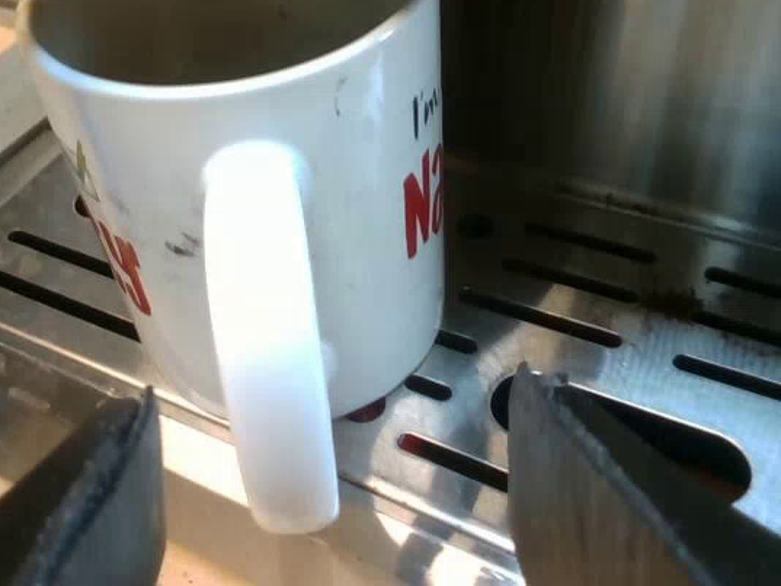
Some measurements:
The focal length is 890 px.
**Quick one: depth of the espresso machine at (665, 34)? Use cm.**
22.1 centimetres.

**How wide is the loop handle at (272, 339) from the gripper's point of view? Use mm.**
17 millimetres.

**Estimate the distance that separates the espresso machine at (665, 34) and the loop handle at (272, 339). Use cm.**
14.0 centimetres.

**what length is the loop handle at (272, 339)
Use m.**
0.068 metres.

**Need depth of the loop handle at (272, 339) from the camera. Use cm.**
13.9 centimetres.

